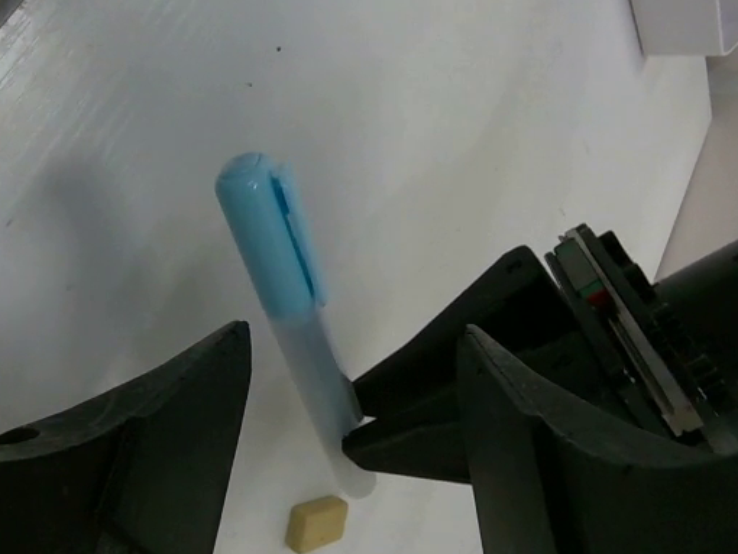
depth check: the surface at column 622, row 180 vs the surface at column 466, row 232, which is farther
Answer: the surface at column 622, row 180
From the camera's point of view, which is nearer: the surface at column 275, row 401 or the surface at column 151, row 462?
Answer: the surface at column 151, row 462
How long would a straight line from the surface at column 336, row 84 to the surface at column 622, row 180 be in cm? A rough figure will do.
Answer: about 42 cm
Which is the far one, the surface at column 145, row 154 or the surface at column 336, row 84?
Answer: the surface at column 336, row 84
